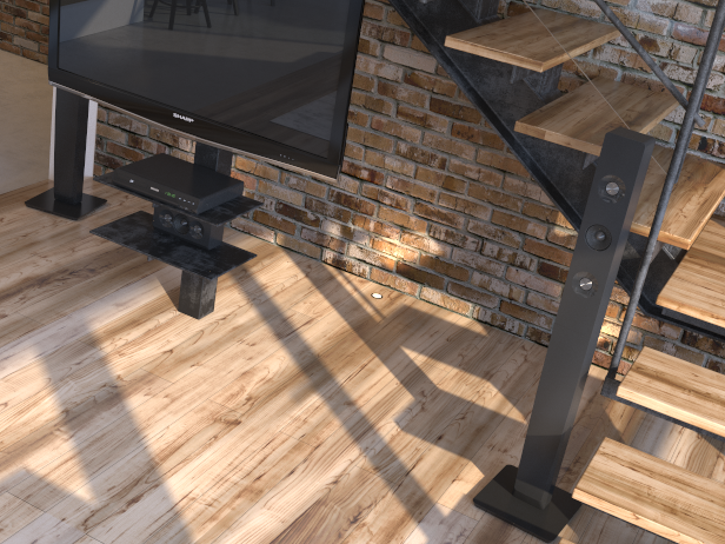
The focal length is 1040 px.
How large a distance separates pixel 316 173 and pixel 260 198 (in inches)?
52.2

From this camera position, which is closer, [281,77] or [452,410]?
[281,77]

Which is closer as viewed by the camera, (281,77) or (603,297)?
(603,297)

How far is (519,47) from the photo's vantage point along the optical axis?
3.06 meters

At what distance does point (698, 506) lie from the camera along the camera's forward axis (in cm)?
271

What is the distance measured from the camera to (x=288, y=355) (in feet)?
12.5

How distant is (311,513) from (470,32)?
1501mm

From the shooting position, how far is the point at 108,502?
292 cm

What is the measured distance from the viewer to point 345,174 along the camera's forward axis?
439 cm

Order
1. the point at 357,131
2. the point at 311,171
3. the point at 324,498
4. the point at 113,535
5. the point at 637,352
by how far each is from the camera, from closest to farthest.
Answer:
1. the point at 113,535
2. the point at 324,498
3. the point at 311,171
4. the point at 637,352
5. the point at 357,131

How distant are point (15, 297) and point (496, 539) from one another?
198 cm

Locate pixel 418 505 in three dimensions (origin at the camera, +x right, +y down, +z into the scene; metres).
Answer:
(0.17, 0.70, 3.13)

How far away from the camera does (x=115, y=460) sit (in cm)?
309

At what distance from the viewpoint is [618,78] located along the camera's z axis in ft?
9.11

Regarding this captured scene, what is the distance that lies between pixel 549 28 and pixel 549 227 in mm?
1329

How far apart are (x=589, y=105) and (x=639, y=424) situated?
3.95 feet

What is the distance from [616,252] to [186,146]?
8.15ft

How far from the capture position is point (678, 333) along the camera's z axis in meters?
3.93

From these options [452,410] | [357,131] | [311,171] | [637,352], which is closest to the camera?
[311,171]

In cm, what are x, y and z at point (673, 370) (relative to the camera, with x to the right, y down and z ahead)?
(89, 28, 298)

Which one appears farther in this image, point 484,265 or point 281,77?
point 484,265

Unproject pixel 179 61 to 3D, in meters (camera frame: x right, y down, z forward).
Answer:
(-0.61, -0.70, 3.44)

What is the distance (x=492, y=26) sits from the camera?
3.29 meters
